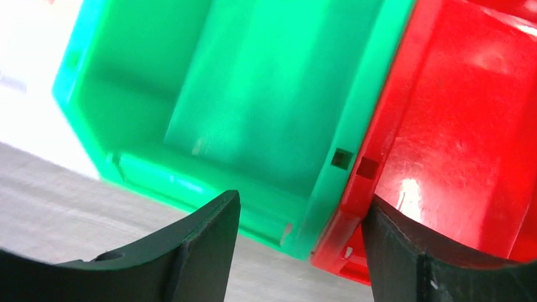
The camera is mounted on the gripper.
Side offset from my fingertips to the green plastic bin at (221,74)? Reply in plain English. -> 1.9 in to the left or so.
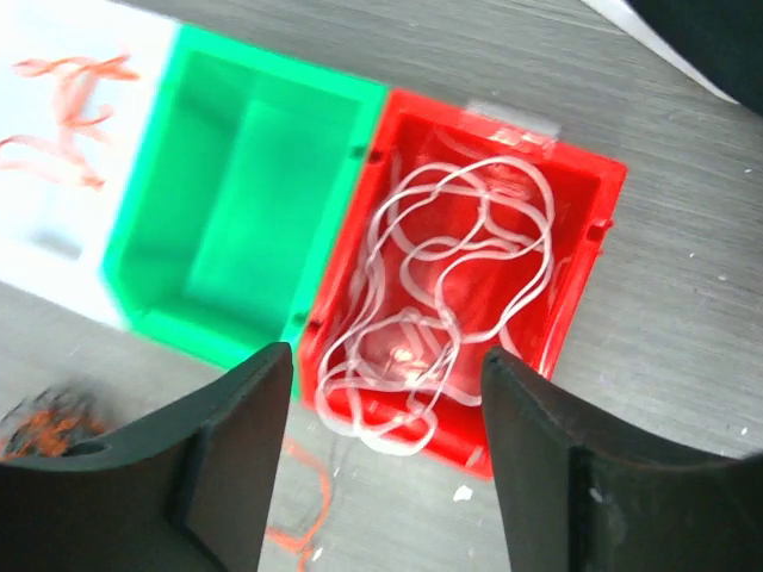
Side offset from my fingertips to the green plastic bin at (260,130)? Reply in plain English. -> 3.3 in to the left or so.
